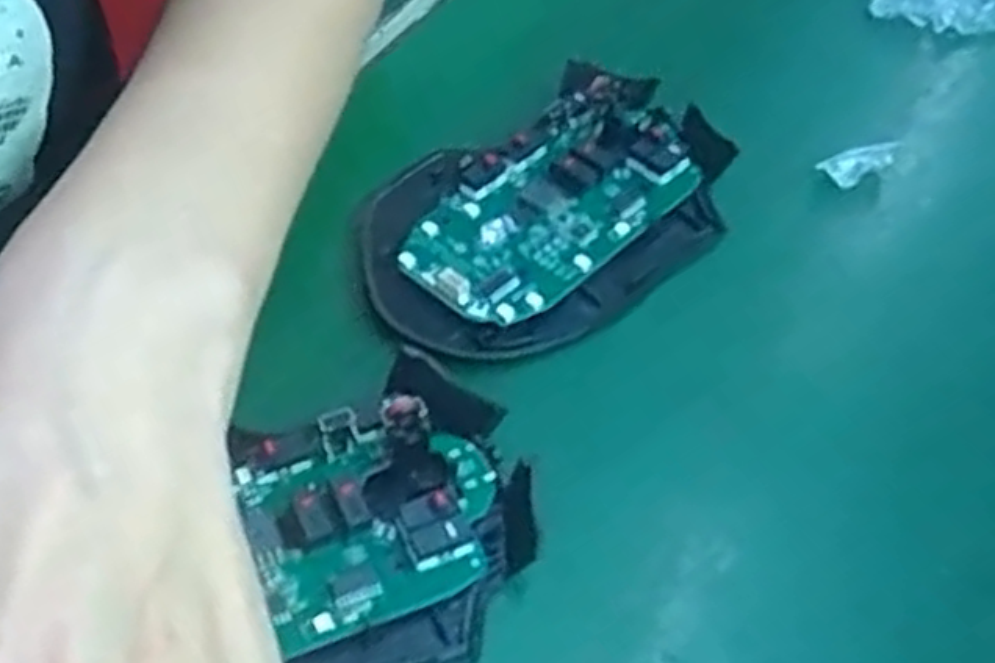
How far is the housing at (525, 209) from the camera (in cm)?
28.8
